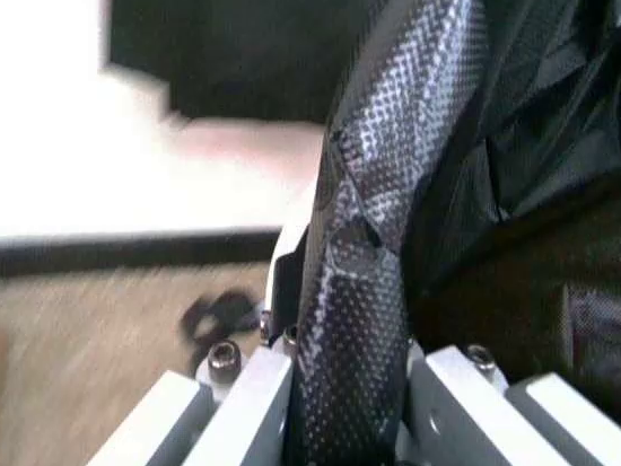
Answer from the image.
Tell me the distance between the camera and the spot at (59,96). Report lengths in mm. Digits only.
349
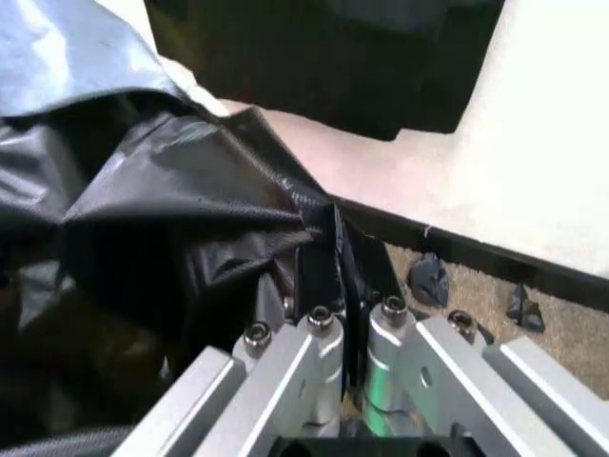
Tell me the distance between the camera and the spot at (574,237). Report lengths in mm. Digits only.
406
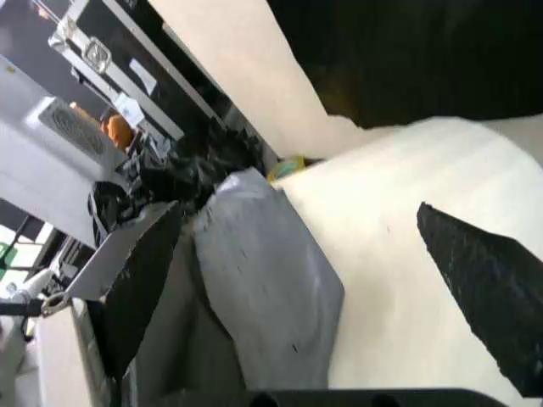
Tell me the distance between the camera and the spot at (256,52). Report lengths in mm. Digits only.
608
